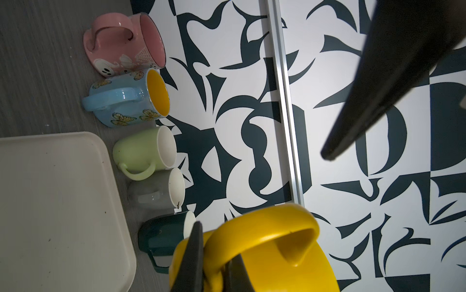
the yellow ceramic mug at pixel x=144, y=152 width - 8.4 cm.
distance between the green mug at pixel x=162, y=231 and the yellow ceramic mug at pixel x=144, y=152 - 16.1 cm.
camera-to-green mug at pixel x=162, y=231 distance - 34.1 cm.
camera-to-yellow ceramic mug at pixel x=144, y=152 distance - 30.1 cm.
